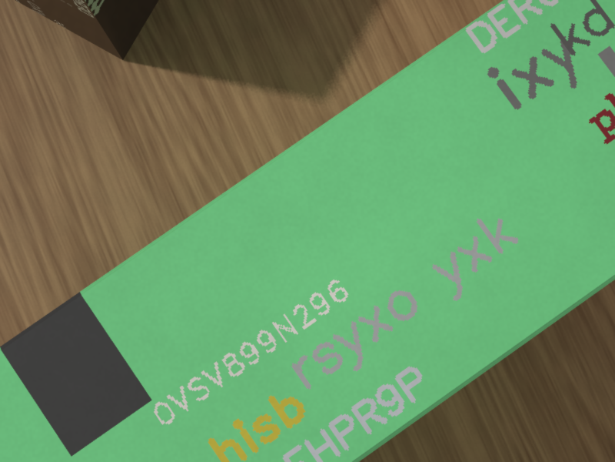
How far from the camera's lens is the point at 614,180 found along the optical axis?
20.2 centimetres

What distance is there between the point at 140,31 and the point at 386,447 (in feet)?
0.694

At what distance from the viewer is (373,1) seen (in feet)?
1.642

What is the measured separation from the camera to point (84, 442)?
198mm

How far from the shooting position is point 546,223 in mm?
202

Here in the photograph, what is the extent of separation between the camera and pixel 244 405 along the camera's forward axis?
198 mm

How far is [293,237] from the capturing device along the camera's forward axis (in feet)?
0.661

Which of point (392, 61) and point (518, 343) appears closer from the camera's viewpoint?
point (518, 343)

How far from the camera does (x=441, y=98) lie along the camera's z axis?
20.4 cm

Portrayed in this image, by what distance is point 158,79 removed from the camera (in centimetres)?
49.7

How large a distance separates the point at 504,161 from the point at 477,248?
0.017 m

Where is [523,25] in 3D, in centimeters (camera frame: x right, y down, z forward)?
(4.0, -3.8, 20.6)

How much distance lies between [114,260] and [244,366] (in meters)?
0.298

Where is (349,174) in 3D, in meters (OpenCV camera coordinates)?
(0.008, -0.010, 0.203)

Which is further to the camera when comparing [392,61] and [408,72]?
[392,61]

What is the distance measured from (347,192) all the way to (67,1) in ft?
0.876

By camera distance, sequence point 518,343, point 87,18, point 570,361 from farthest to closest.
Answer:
point 570,361, point 87,18, point 518,343

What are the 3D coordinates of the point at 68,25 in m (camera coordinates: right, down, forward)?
(-0.104, -0.089, 0.489)

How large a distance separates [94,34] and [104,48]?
2.2 centimetres

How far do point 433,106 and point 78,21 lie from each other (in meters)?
0.292

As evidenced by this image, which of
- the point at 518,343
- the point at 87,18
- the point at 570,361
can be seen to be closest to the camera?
the point at 518,343

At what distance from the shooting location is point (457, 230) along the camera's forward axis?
0.661ft
